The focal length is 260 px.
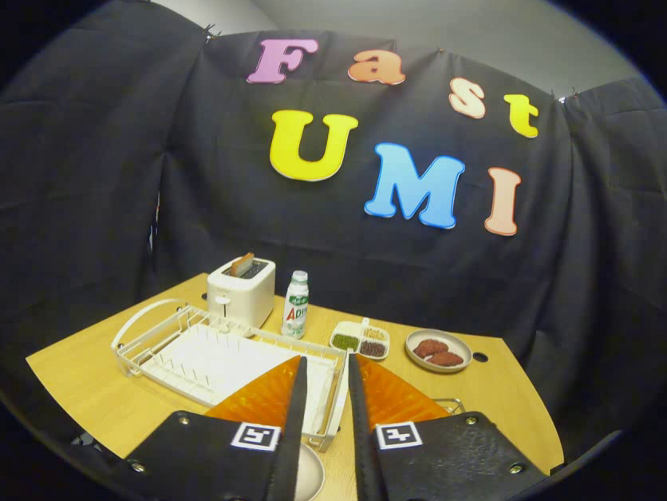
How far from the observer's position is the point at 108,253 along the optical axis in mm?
680

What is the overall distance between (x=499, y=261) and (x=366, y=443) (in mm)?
1068

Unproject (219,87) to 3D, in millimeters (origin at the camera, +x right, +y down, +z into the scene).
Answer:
(-475, -789, 811)

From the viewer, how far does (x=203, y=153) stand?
858 millimetres

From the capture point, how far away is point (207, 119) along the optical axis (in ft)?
2.770

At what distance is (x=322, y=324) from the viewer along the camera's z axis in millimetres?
741

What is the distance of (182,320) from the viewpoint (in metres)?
0.554

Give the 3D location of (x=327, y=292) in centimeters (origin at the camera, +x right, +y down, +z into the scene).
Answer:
(-2.2, 17.9, 97.4)

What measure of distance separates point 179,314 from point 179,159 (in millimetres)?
746

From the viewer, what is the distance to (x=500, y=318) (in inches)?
37.29

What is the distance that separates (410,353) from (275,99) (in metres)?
1.082

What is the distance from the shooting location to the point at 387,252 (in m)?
0.929

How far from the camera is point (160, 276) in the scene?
958mm

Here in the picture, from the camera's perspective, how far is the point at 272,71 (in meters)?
0.791

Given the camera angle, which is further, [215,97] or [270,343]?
[215,97]

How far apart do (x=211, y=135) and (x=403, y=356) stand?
1.106m

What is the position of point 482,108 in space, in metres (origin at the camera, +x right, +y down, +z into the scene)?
(0.602, -0.664, 0.778)

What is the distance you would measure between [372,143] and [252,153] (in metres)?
0.441

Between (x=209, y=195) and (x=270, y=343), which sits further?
(x=209, y=195)

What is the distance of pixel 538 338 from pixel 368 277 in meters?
0.872
